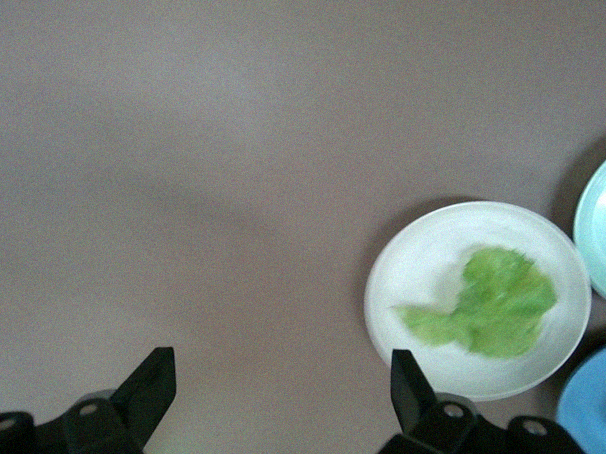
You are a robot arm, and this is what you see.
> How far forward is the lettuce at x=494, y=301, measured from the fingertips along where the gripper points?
The approach depth from the fingertips to the lettuce at x=494, y=301 is about 23.3 cm.
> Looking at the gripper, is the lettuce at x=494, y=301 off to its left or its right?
Aligning the TCP with the lettuce at x=494, y=301 requires a shift to the right.
